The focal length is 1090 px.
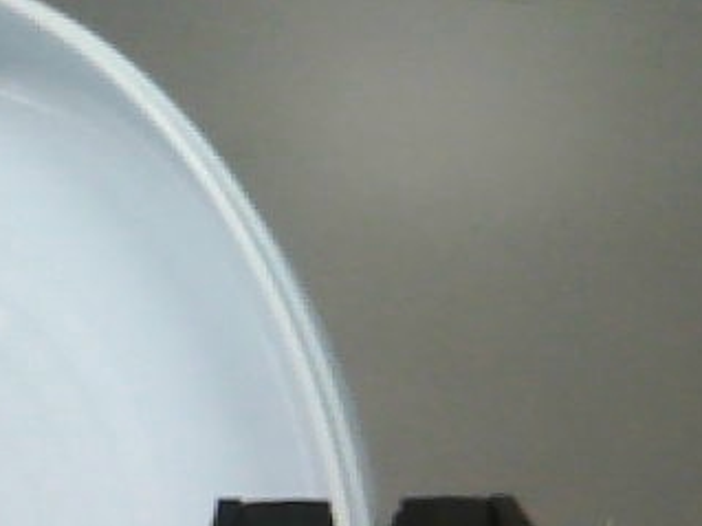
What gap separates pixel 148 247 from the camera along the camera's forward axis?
14.4cm

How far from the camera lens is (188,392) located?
140 mm

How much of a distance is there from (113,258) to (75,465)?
0.092 ft

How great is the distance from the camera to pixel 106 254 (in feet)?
0.48

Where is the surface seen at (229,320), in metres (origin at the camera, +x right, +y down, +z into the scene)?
(-0.015, 0.007, 0.137)

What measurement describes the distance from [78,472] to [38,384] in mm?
14

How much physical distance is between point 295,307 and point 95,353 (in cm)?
3.7

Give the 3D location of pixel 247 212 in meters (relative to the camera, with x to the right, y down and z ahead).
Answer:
(-0.012, -0.006, 0.130)

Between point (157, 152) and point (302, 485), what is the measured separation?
0.05 metres

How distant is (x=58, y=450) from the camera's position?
0.15m

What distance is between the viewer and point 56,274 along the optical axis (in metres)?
0.15

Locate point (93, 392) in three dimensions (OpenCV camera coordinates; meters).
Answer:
(-0.034, 0.017, 0.146)

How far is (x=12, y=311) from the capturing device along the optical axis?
0.15 meters

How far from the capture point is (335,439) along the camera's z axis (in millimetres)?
114

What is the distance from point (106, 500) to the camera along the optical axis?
0.14m

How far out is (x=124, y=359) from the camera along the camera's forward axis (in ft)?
0.47
